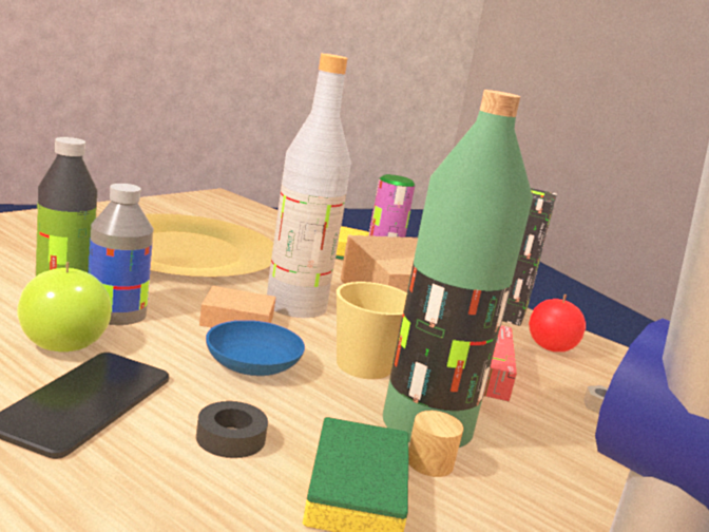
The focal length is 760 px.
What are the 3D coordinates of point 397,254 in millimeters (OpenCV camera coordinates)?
(55, -14, 977)

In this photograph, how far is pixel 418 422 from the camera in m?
0.639

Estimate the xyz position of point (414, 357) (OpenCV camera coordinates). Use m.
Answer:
(0.052, 0.080, 0.661)

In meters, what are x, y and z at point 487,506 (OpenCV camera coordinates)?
(0.108, 0.193, 0.610)

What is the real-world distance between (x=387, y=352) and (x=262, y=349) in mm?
133

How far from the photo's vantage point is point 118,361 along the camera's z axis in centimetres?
71.6

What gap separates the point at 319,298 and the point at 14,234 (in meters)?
0.425

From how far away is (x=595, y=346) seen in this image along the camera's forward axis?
0.971 meters

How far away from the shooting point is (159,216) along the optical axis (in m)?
1.135

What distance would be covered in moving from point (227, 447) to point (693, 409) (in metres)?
0.366

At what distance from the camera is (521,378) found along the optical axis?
33.29 inches

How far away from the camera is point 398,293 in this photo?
81.5 centimetres

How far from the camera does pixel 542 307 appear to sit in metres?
0.918

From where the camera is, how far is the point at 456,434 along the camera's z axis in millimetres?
631

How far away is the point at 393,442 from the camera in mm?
623

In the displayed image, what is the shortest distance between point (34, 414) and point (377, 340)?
0.319 m
